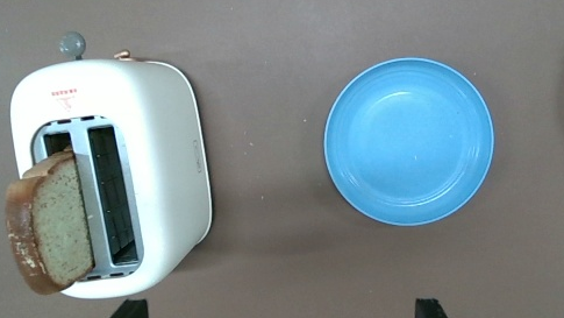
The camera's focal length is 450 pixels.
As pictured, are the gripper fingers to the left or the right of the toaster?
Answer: Right
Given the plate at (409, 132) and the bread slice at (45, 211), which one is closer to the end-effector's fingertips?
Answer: The bread slice
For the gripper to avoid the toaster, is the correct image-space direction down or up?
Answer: Down
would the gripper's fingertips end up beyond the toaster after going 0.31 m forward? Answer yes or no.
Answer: Yes
